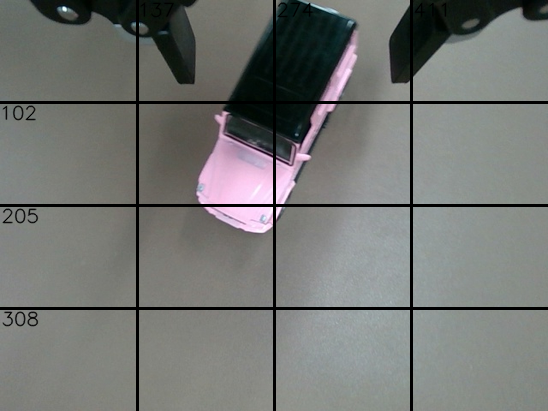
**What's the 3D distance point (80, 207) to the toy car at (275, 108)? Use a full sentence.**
The real-world distance between point (80, 207) and the toy car at (275, 108) is approximately 15.1 cm.

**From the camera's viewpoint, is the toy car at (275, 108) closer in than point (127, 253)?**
Yes.

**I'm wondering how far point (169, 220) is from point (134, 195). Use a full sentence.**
Measured point to point, point (134, 195) and point (169, 220) are 3.0 cm apart.

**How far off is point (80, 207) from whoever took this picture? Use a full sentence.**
The distance between the camera and point (80, 207) comes out to 22.1 cm.

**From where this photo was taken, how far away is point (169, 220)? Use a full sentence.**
From the lens, point (169, 220) is about 21.5 cm away.

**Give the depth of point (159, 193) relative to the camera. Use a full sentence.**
In this image, the depth of point (159, 193) is roughly 21.8 cm.

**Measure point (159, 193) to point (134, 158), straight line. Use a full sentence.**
The 3D distance between point (159, 193) and point (134, 158) comes to 3.1 cm.

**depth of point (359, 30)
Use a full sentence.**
The camera is separated from point (359, 30) by 22.1 cm.

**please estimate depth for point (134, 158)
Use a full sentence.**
Measured from the camera, point (134, 158) is 22.3 cm away.

